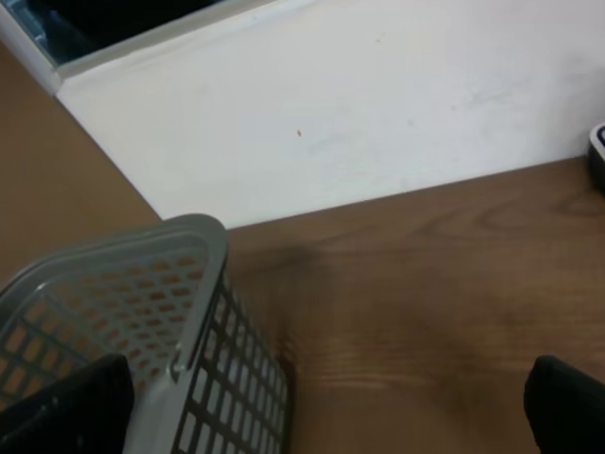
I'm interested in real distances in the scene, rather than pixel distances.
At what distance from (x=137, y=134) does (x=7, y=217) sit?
0.235 m

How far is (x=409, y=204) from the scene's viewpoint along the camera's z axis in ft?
2.366

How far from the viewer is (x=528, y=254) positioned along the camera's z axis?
0.570 metres

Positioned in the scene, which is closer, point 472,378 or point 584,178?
point 472,378

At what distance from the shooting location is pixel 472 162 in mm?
686

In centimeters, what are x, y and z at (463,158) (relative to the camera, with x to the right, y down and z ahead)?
(26.4, -11.2, 68.4)

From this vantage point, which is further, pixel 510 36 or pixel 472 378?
pixel 510 36

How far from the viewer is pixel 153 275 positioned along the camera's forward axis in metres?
0.487

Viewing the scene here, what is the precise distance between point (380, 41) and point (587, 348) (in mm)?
460

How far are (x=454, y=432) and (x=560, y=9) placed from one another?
0.529 metres

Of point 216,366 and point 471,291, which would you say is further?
point 471,291

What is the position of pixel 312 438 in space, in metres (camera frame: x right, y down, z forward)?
(0.012, 0.256, 0.515)

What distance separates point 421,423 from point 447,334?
0.116m

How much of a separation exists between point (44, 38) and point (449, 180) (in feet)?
2.271

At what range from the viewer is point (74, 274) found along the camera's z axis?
0.500m

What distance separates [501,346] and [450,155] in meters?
0.318

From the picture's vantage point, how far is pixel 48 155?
2.179 ft

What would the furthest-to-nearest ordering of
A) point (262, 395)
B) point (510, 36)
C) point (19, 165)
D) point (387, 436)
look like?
point (19, 165)
point (510, 36)
point (387, 436)
point (262, 395)

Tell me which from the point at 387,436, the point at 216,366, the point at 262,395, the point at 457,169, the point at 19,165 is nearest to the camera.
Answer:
the point at 216,366

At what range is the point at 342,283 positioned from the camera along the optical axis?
662 mm

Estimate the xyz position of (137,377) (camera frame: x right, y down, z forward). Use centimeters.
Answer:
(-22.8, 20.8, 60.4)

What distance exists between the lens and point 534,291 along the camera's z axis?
53.2 cm

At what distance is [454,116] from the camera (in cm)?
63.5
